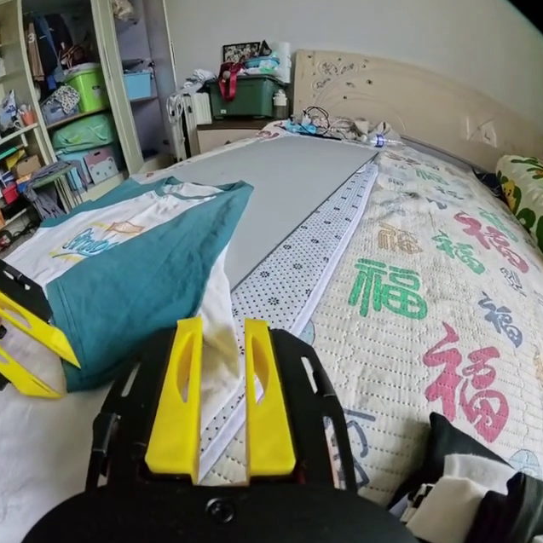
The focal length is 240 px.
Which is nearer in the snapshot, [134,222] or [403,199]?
[134,222]

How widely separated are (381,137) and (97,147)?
2748 mm

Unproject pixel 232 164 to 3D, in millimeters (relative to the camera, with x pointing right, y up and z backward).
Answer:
(-125, 385, -828)

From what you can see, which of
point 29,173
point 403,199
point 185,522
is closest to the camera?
point 185,522

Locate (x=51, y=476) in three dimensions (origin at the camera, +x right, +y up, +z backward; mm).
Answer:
(-190, -173, -96)

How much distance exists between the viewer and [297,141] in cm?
132.2

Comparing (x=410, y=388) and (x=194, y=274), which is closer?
(x=410, y=388)

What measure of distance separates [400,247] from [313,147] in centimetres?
96.5

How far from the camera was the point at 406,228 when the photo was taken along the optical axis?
51.0 centimetres

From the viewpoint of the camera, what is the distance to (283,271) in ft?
1.139

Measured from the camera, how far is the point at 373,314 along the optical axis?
302 millimetres

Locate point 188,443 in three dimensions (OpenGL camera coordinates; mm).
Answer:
(-21, -47, -52)

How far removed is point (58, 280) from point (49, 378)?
7.90 inches

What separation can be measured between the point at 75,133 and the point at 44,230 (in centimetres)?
236.3

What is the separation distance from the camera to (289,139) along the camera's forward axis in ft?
4.619

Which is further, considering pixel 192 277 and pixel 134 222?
pixel 134 222

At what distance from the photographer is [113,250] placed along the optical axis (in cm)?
36.9

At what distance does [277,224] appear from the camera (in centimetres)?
45.2

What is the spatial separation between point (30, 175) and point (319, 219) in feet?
8.461

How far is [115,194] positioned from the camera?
0.608 metres

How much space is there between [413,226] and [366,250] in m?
0.211

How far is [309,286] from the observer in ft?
1.064

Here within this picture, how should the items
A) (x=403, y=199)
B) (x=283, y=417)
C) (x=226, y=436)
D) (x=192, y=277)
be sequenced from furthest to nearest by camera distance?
1. (x=403, y=199)
2. (x=192, y=277)
3. (x=226, y=436)
4. (x=283, y=417)
